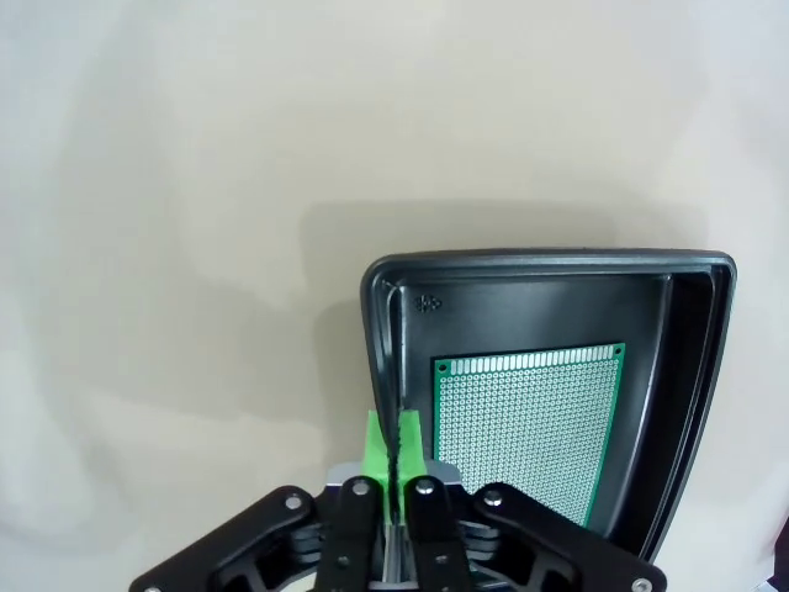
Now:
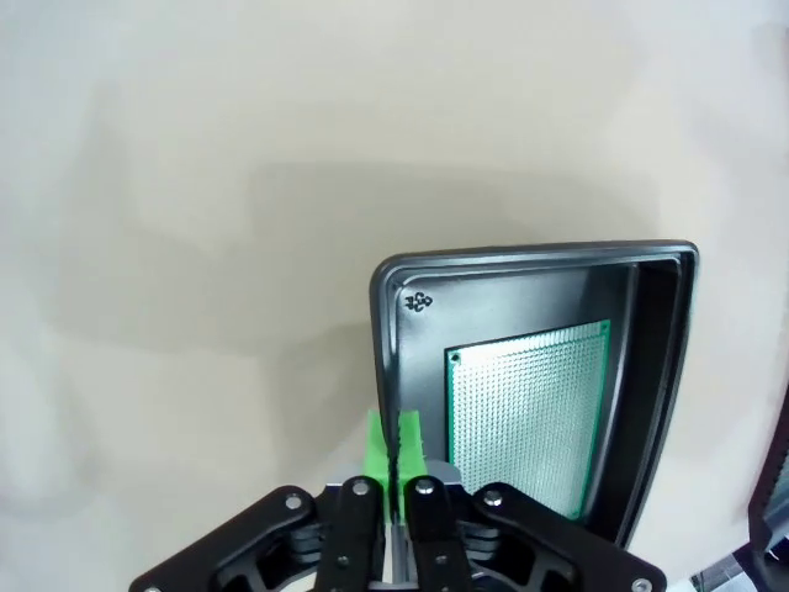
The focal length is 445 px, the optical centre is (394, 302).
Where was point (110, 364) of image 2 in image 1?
[73, 401]
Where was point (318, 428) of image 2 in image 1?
[301, 481]
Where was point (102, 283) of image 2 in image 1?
[59, 313]
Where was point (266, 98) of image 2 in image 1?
[230, 97]
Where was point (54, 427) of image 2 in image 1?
[26, 459]
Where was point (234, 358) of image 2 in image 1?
[203, 403]
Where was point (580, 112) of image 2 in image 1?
[618, 112]
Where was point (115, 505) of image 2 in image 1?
[92, 540]
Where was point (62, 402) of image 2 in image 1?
[31, 435]
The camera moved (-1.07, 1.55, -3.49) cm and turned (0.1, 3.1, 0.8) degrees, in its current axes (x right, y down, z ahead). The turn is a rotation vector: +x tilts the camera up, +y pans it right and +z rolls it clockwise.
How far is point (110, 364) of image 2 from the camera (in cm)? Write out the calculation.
In image 1: (73, 401)
Lens distortion: too large to triangulate
Depth ≈ 18.1 cm
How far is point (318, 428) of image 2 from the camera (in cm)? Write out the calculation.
In image 1: (301, 481)
Lens distortion: too large to triangulate
Depth ≈ 20.6 cm
